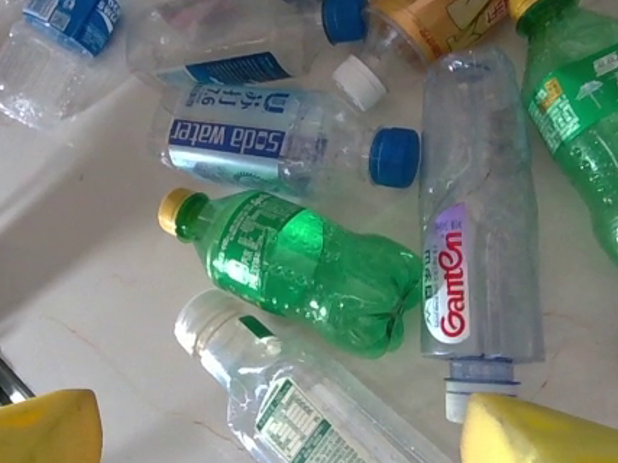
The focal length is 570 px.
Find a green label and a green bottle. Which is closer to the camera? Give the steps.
Green label: pixel (592, 86), depth ≈ 24.6 cm
Green bottle: pixel (268, 251), depth ≈ 29.2 cm
Compare the depths: 24.6 < 29.2
Answer: green label
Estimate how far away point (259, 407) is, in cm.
27.7
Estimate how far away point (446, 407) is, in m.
0.263
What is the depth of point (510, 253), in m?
0.253
